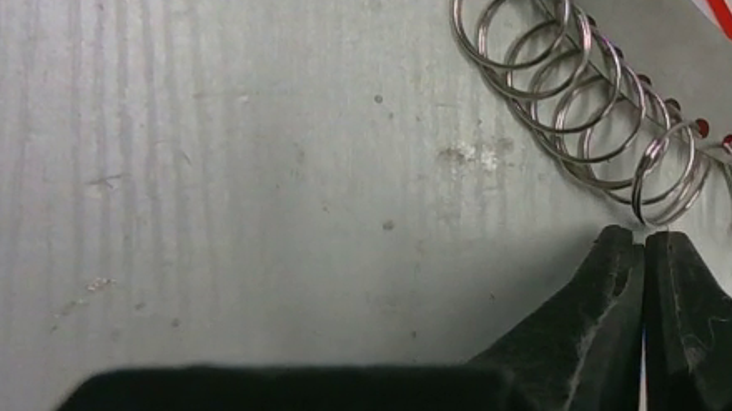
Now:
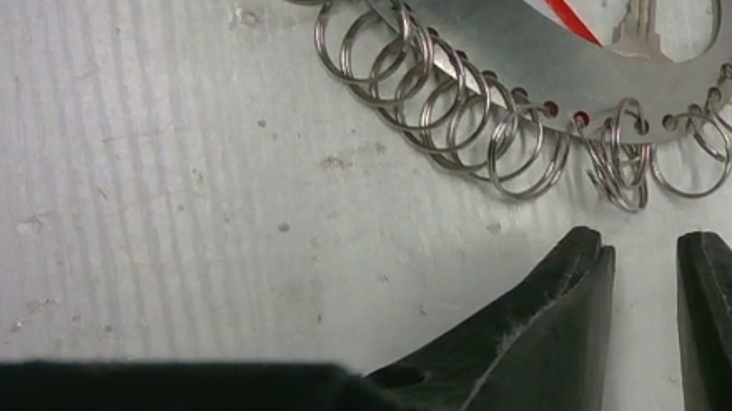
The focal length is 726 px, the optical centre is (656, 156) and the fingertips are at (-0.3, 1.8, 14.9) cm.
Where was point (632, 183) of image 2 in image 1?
out of view
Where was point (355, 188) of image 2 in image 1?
[472, 189]
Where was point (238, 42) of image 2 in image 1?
out of view
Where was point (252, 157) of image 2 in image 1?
[362, 137]
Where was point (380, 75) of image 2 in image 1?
[522, 62]
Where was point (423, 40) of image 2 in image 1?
[583, 30]
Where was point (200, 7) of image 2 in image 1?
out of view
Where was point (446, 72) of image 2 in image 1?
[598, 70]
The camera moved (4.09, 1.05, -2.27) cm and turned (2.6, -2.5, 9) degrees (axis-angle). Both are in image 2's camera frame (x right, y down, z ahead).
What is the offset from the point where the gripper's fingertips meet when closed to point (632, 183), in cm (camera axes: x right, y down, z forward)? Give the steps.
In image 1: out of view, so can't triangulate
Estimated depth ≈ 18.7 cm
Right of the camera = (x − centre x) × depth / focal length = (632 − 656) × 18.7 / 726 = -0.6 cm
Down from the camera = (y − centre y) × depth / focal length = (183 − 156) × 18.7 / 726 = 0.7 cm
From the fingertips = (right, down, depth) − fingertips = (-0.6, 0.7, 18.7) − (-0.3, 1.8, 14.9) = (-0.3, -1.1, 3.8) cm
Between the fingers? no
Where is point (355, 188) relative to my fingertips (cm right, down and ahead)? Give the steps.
In image 1: (472, 189)
Lens distortion: small
Without the rotation = (472, 189) rotated by (-2.6, 2.5, -9) degrees = (515, 247)
Shift in x = 515 − 355 = 160 px
Pixels from centre = 515 − 656 = -141 px
Depth = (focal length × move right − pixels from centre × move ahead) / shift = (726 × 4.09 − (-141) × (-2.27)) / 160 = (2969.34 − 320.07) / 160 = 2649.27 / 160 = 16.6 cm
Right of the camera = (x − centre x) × depth / focal length = (355 − 656) × 16.6 / 726 = -6.9 cm
Down from the camera = (y − centre y) × depth / focal length = (188 − 156) × 16.6 / 726 = 0.7 cm
From the fingertips = (right, down, depth) − fingertips = (-6.9, 0.7, 16.6) − (-0.3, 1.8, 14.9) = (-6.6, -1.1, 1.7) cm
Between the fingers? no
